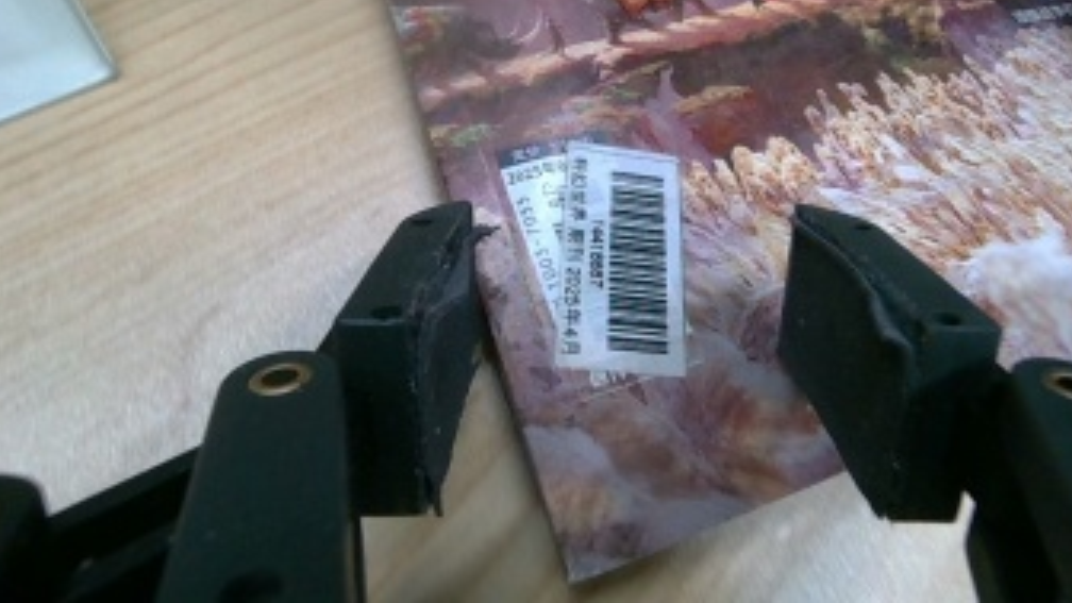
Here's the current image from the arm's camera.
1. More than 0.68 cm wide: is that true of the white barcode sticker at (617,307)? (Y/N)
Y
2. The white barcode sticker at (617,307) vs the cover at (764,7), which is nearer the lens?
white barcode sticker
